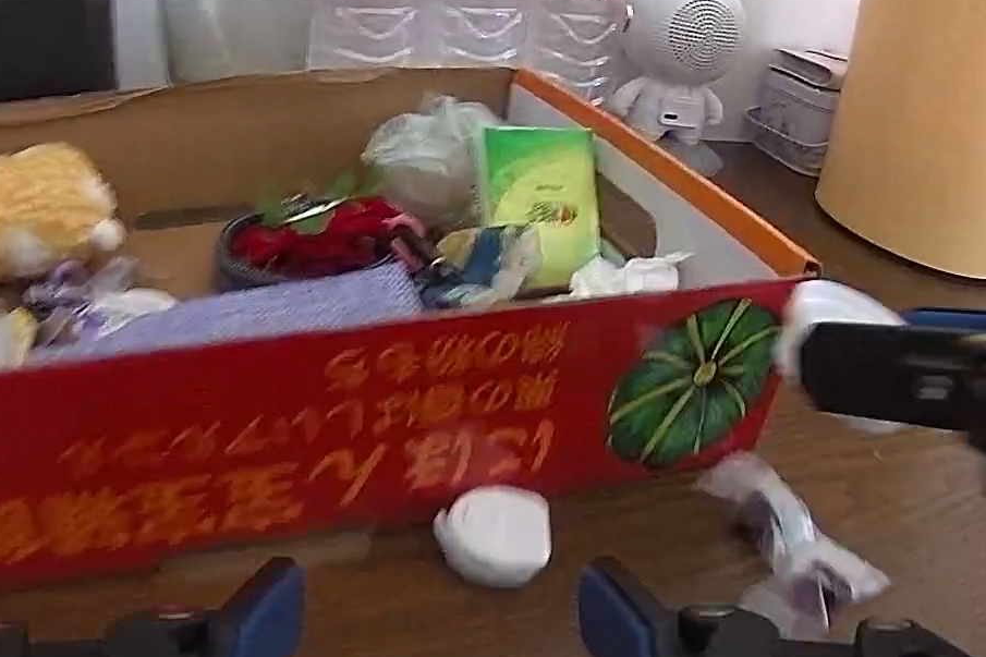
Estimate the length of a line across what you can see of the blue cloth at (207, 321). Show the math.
Actual size ≈ 11.9 cm
Edges: (77, 342), (416, 289)
Size in the image = sqrt((416 - 77)^2 + (342 - 289)^2) = 343 px
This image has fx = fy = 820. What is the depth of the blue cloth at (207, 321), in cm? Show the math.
Distance from the camera = focal length * actual size / size in the image = 820 * 11.9 / 343 = 28.4 cm
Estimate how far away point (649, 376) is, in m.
0.216
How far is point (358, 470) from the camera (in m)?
0.200
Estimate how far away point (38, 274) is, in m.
0.305
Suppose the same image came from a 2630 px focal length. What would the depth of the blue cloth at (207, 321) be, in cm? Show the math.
Distance from the camera = focal length * actual size / size in the image = 2630 * 11.9 / 343 = 91.2 cm
